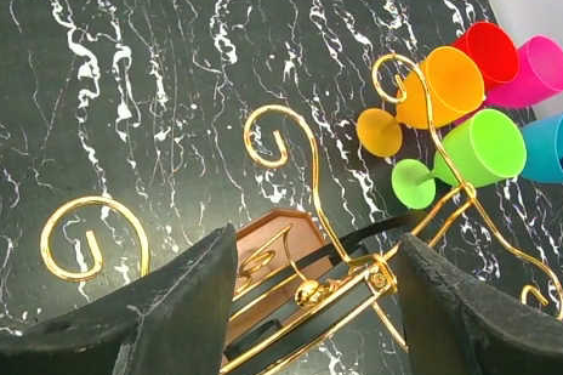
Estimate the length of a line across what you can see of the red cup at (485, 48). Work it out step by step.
True span ≈ 8.4 cm
Endpoints: (471, 26), (508, 82)
Span in pixels = √((508 - 471)² + (82 - 26)²) = 67 px
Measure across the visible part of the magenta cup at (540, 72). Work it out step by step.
True span ≈ 9.9 cm
Endpoints: (517, 107), (559, 46)
Span in pixels = √((559 - 517)² + (107 - 46)²) = 74 px
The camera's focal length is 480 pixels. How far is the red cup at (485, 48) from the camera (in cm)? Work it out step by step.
Distance = focal length × true span / span in pixels = 480 × 8.4 / 67 = 60.2 cm
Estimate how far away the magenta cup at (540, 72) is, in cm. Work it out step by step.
Distance = focal length × true span / span in pixels = 480 × 9.9 / 74 = 64.2 cm
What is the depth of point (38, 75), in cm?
50.7
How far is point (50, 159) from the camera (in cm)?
48.8
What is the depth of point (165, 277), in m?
0.103
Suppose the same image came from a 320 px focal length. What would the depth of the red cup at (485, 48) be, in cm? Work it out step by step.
Distance = focal length × true span / span in pixels = 320 × 8.4 / 67 = 40.1 cm
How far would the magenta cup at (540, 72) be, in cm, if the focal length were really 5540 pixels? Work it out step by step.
Distance = focal length × true span / span in pixels = 5540 × 9.9 / 74 = 741.2 cm
